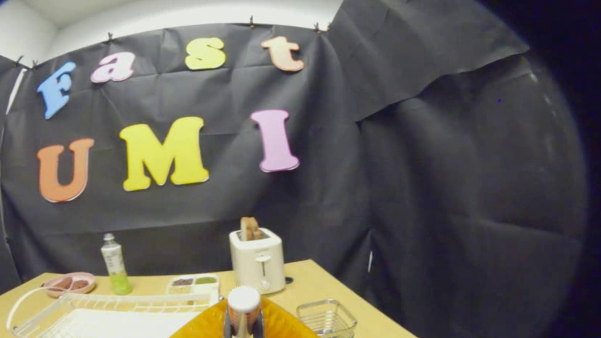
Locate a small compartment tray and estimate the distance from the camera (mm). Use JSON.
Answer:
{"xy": [194, 283], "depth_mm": 562}

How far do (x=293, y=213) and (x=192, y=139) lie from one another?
543mm

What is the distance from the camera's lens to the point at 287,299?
48.9 centimetres

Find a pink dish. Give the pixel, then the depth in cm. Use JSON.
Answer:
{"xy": [70, 283], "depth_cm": 37.1}

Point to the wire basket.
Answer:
[327, 323]

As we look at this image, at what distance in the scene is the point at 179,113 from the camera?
2.827 feet

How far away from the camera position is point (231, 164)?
90.0 centimetres

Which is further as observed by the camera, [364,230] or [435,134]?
[364,230]

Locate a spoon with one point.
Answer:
[244,302]

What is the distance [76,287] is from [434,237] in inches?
46.64

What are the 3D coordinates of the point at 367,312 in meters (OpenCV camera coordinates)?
(0.163, 0.327, 0.390)

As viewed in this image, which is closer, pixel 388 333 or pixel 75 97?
pixel 388 333

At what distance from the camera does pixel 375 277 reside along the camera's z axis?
3.146 ft

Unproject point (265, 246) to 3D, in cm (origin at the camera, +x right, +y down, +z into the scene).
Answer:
(-8.0, 21.6, 54.1)

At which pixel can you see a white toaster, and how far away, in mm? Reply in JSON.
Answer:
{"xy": [257, 260], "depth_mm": 525}

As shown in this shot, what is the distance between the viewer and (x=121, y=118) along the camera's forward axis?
2.450ft

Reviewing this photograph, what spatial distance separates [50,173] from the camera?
550 millimetres

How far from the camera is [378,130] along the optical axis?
987 millimetres

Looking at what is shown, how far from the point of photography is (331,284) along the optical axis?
1.856ft

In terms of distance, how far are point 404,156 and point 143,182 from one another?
1.00m

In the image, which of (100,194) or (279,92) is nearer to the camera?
(100,194)

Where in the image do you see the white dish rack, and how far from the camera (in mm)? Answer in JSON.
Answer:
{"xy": [100, 329], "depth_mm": 215}

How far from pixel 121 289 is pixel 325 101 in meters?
1.22
